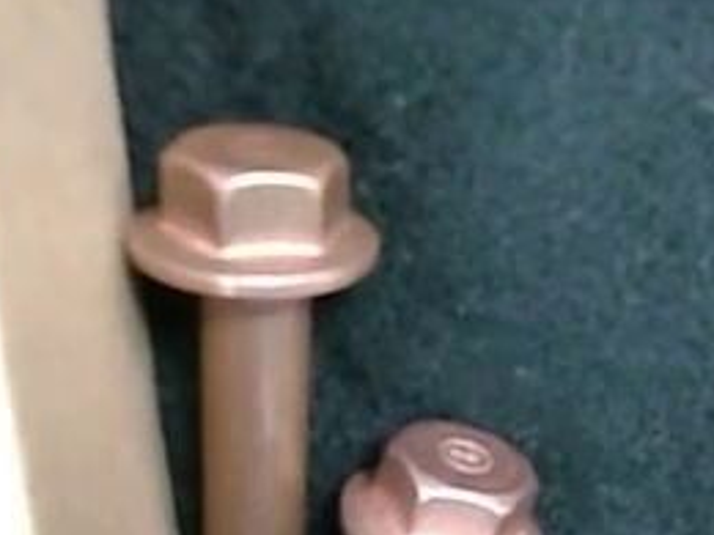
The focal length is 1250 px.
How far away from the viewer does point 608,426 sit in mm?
131

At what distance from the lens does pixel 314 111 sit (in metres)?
0.123

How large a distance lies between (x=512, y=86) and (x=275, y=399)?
3.7 cm

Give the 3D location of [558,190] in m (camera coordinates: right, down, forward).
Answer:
(0.020, -0.008, 0.123)

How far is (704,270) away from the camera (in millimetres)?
124

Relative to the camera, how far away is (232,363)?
11.4cm

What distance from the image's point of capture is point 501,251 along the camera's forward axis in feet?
0.412

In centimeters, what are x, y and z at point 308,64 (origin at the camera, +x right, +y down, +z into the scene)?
(-0.4, -1.9, 12.1)

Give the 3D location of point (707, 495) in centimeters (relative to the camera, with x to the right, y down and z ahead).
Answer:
(3.8, 2.5, 13.3)

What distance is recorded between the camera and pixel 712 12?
4.59 inches

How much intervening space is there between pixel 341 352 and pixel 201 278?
26 mm

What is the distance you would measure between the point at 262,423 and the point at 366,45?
0.121 feet

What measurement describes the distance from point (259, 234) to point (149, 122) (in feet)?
0.072

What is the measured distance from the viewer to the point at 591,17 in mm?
118

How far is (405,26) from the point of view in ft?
0.392

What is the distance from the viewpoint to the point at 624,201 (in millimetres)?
123
